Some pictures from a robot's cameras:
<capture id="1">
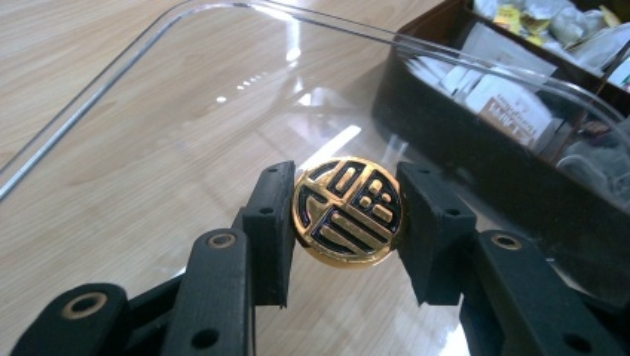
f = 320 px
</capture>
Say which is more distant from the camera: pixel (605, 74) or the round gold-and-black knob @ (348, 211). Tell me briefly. Pixel (605, 74) is further away.
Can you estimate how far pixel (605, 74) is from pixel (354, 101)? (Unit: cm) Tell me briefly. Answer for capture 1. Looks like 18.8 cm.
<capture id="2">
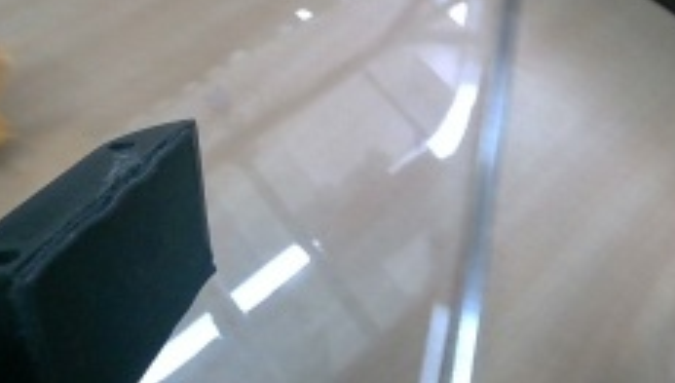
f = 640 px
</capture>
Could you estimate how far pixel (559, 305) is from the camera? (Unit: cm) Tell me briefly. The depth is 13.0 cm.
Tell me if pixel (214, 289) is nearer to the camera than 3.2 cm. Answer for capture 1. Nope
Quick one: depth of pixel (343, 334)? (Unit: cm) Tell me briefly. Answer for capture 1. The depth is 17.3 cm.
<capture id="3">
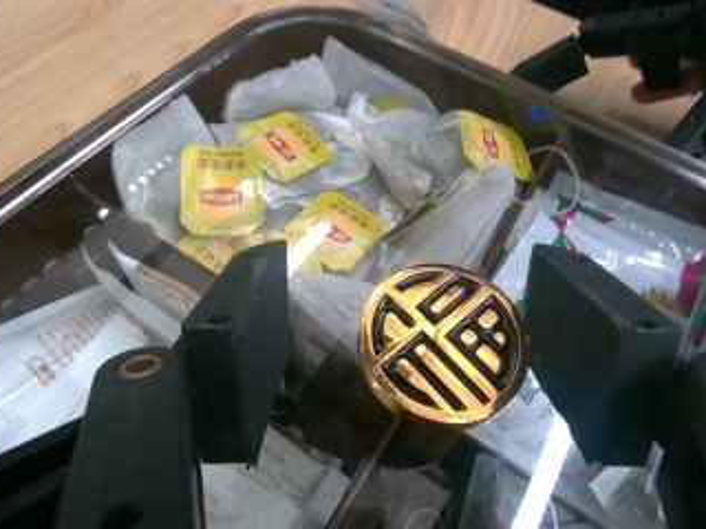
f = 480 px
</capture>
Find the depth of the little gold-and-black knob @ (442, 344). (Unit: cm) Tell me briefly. Looks like 9.1 cm.
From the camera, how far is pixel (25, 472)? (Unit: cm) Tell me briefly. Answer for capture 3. The camera is 6.3 cm from pixel (25, 472).
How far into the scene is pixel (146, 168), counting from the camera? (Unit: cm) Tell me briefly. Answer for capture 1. Somewhere near 21.9 cm.
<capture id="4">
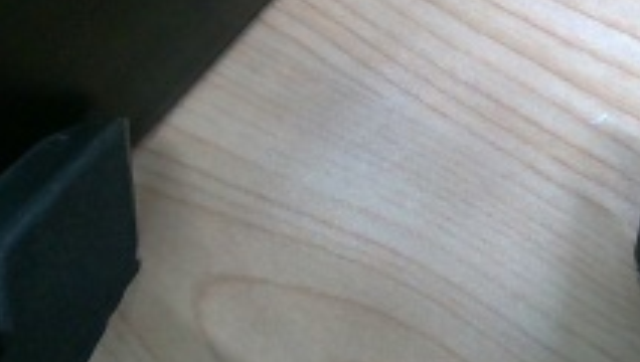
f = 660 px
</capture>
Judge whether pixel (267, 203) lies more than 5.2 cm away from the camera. Yep
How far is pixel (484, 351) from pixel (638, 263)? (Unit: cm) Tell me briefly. About 2.6 cm, straight-line.
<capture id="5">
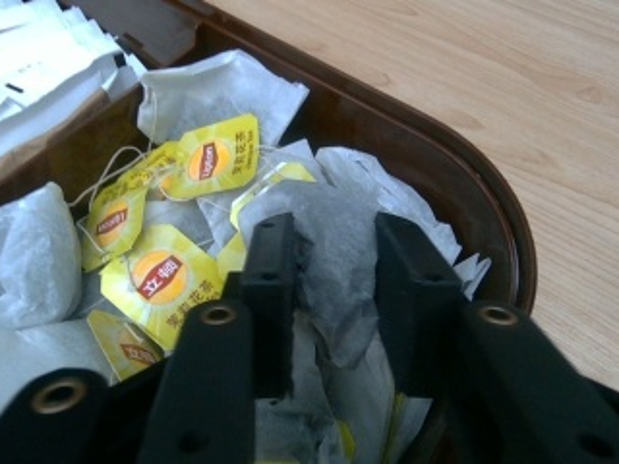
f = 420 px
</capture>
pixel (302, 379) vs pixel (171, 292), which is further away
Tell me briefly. Pixel (171, 292), I'd say.
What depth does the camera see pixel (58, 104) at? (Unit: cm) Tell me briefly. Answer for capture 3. Depth: 24.3 cm.
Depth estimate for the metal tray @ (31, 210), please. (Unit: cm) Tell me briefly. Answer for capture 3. The metal tray @ (31, 210) sits about 14.3 cm away.
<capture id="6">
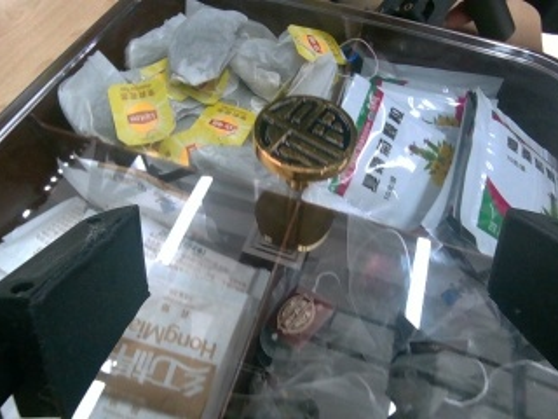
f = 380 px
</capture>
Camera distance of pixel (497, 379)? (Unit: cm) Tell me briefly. Pixel (497, 379) sits about 12.6 cm away.
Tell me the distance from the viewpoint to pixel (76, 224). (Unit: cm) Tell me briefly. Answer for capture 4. Roughly 6.8 cm.
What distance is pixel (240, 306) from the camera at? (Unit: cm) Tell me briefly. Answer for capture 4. Roughly 9.9 cm.
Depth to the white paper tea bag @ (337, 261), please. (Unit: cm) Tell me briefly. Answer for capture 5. I'd estimate 8.7 cm.
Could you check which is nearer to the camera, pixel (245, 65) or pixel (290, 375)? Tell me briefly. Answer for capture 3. It's pixel (290, 375).
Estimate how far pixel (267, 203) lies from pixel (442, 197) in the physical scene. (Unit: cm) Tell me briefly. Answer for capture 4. Around 2.8 cm.
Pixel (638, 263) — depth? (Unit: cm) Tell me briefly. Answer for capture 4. It's 9.8 cm away.
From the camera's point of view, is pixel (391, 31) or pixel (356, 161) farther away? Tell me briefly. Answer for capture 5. Farther: pixel (391, 31)
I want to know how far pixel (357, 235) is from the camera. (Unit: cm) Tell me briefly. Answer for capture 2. Looks like 14.7 cm.
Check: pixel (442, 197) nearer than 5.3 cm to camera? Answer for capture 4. Nope
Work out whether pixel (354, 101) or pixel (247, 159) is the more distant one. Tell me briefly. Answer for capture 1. Pixel (354, 101), I'd say.
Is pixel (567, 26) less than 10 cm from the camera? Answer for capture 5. Nope
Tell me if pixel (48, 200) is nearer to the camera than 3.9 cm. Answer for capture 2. Nope
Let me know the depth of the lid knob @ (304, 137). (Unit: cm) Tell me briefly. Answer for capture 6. Depth: 11.7 cm.
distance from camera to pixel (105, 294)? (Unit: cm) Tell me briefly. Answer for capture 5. About 11.5 cm from the camera.
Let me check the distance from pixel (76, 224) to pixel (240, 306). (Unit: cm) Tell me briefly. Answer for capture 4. approx 3.7 cm
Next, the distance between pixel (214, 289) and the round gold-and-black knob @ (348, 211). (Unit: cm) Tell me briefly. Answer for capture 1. Somewhere around 4.8 cm.
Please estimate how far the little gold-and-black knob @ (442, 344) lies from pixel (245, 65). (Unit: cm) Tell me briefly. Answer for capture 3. Just about 14.9 cm.
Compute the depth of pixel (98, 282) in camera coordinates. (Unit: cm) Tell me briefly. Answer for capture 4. Roughly 7.4 cm.
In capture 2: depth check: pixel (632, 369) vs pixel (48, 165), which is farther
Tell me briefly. Farther: pixel (48, 165)
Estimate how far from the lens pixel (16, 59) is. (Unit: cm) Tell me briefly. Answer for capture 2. I'd say 19.4 cm.
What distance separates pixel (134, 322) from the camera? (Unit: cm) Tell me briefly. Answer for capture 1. About 6.1 cm from the camera.
